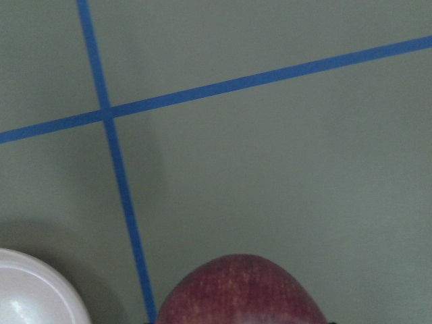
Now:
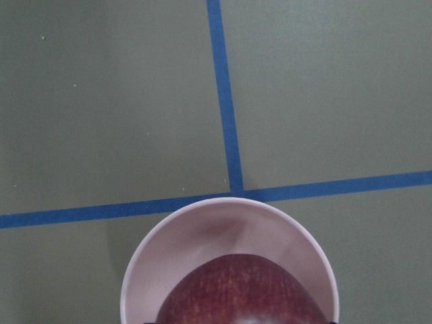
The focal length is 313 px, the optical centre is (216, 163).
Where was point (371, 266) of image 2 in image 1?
out of view
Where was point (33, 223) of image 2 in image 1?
[371, 58]
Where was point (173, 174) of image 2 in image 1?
out of view
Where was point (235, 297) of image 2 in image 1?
moved
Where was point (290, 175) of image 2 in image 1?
out of view
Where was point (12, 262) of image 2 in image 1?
[355, 93]
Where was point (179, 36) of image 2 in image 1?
out of view
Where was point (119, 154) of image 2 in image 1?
out of view
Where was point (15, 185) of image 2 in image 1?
[353, 28]
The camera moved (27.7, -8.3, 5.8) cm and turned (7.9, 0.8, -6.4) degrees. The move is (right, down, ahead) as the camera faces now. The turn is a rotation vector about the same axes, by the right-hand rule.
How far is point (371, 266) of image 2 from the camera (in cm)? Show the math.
Match in image 1: out of view, so can't triangulate
Estimated depth ≈ 22.8 cm
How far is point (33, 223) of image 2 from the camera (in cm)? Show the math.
Match in image 1: (371, 58)
Lens distortion: small
With the camera's turn undone = (371, 58) rotated by (-7.9, -0.8, 6.4) degrees = (369, 121)
Shift in x = 369 - 33 = 336 px
Pixels from centre = 369 - 216 = 153 px
Depth = (focal length × move right - pixels from centre × move ahead) / shift = (313 × 27.7 - 153 × 5.8) / 336 = (8670.1 - 887.4) / 336 = 7782.7 / 336 = 23.2 cm
